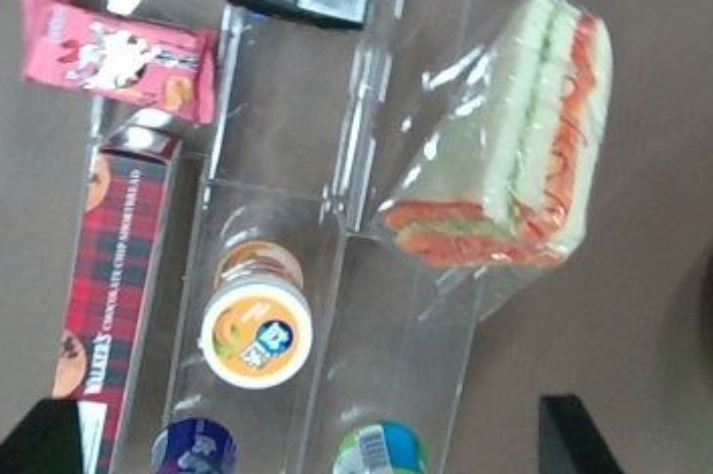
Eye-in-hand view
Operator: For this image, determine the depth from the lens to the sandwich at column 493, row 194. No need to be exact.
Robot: Somewhere near 0.30 m.
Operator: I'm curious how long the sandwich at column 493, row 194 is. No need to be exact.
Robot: It comes to about 0.13 m.
